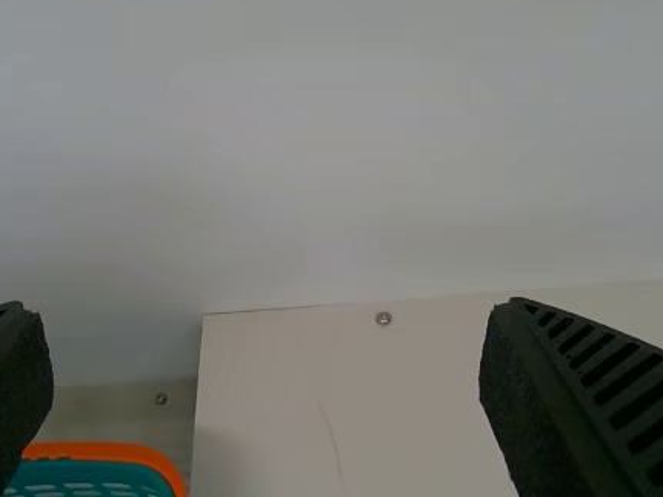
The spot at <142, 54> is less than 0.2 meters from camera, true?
no
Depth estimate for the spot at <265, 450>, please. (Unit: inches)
I'd estimate 19.2 inches.
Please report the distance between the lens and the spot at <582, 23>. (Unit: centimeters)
I'd estimate 34.7 centimeters.
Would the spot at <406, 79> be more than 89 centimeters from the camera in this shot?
no
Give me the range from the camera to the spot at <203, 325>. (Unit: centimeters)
The camera is 56.2 centimeters from the spot at <203, 325>.
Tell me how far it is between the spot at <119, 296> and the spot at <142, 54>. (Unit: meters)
Roughly 0.259 meters in a straight line.
